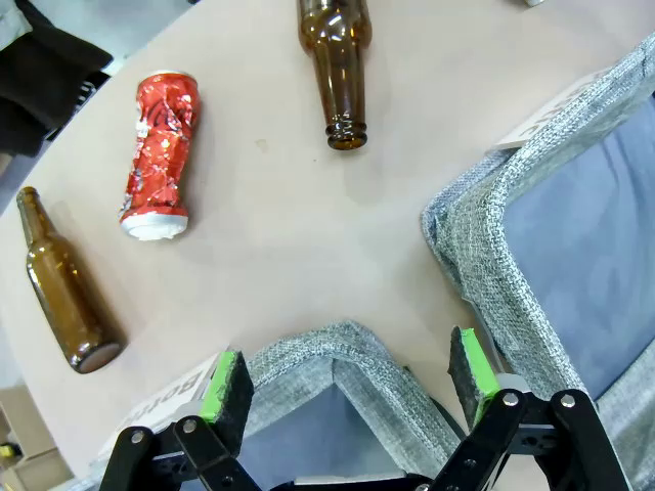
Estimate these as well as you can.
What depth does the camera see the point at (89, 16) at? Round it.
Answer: 41 in
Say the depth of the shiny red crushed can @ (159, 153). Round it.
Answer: 9 in
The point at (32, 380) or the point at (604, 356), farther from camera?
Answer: The point at (32, 380)
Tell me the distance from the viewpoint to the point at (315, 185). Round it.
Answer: 10 in
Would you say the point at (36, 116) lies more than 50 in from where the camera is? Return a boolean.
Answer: False
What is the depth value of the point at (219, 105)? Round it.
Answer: 11 in
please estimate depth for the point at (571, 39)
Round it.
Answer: 9 in
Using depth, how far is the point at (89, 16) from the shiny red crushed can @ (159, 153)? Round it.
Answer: 57 in
